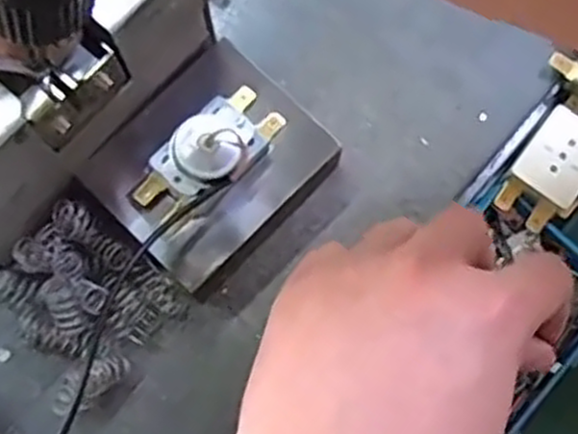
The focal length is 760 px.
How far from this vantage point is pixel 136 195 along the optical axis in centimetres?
28.7

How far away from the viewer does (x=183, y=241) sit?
0.285 meters

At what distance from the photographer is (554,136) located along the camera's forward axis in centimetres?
31.3

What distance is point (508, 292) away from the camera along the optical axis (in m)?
0.225

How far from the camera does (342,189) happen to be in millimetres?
315

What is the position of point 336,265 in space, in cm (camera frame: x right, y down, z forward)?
(1.5, 1.6, 24.8)

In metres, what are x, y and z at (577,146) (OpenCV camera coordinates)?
(0.118, -0.029, 0.313)

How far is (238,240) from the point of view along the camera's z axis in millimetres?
283

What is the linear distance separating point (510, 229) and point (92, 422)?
18.8cm

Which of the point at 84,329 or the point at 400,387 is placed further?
the point at 84,329

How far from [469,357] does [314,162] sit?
0.109 m

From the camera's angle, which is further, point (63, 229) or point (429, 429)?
point (63, 229)

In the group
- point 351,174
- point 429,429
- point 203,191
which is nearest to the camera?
point 429,429

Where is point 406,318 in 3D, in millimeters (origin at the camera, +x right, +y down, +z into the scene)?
(33, 28, 213)

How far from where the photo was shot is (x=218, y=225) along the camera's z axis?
0.941ft

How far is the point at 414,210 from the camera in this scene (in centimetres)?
31.5

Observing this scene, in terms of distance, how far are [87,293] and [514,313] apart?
0.157m

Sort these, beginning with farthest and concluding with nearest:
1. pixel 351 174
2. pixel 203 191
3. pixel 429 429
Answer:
pixel 351 174 → pixel 203 191 → pixel 429 429

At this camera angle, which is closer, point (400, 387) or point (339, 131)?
point (400, 387)

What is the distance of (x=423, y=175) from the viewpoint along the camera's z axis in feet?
1.045

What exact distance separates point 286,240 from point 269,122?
49 millimetres

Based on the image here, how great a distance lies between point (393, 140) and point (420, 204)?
2.9cm

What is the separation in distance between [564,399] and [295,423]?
17.3cm
